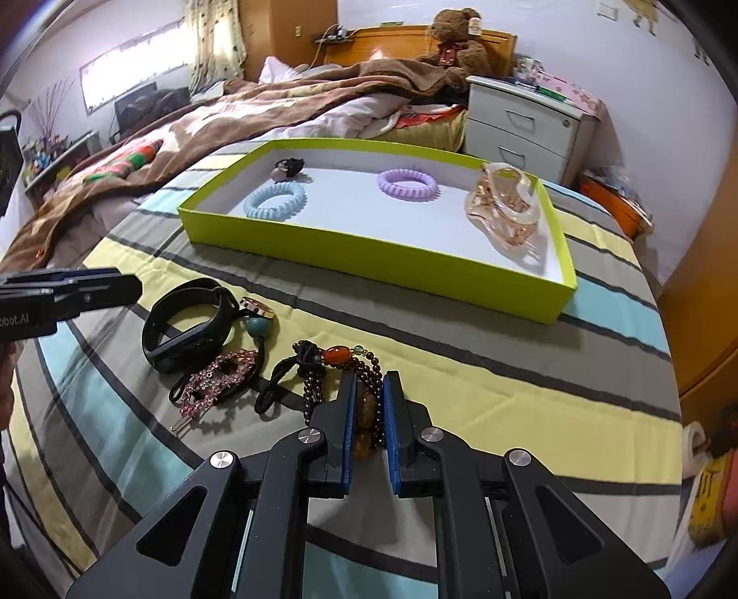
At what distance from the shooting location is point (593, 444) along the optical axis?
9.9 centimetres

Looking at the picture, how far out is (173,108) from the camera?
1.41 metres

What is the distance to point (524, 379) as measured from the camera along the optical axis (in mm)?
126

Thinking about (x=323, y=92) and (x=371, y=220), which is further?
(x=323, y=92)

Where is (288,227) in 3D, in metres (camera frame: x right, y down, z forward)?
(-0.044, -0.047, 0.152)

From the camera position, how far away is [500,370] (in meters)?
0.13

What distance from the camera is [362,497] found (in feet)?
0.32

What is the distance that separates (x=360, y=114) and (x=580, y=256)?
26.72 inches

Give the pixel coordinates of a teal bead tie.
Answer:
[257,325]

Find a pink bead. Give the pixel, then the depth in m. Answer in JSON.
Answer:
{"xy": [288, 168], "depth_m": 0.244}

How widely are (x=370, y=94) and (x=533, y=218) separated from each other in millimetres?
782

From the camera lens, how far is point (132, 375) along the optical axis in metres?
0.13

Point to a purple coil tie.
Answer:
[407,183]

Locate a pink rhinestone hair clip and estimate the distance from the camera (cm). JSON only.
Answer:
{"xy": [217, 380], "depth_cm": 11.7}

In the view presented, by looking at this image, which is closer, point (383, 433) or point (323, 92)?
point (383, 433)

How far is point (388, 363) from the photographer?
0.14 meters

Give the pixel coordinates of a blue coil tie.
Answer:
(275, 199)

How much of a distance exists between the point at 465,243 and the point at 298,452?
17.2cm

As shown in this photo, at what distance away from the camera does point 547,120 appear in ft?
1.88

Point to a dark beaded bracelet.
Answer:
[344,362]

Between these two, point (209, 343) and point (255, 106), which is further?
point (255, 106)

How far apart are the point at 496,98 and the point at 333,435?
3.312ft

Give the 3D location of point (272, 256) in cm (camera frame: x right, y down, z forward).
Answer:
(-6.3, -3.5, 18.1)
